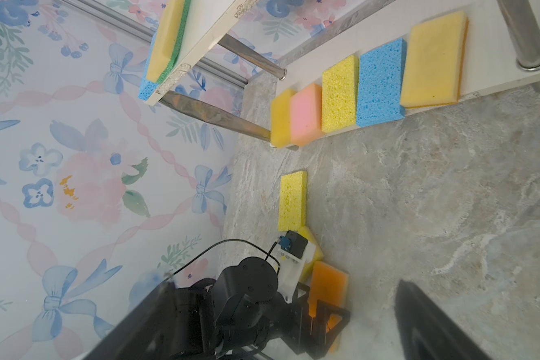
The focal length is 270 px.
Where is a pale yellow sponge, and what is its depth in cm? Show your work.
Location: (340, 78)
Edge pixels: (339, 129), (341, 61)
Span in the image = √((341 - 339)² + (129 - 61)²) = 68 px
Physical span ≈ 12.6 cm
Depth = focal length × physical span / span in the image = 270 × 12.6 / 68 = 50.0 cm
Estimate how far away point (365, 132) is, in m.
0.532
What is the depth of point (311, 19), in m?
0.727
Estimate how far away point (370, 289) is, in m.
0.439
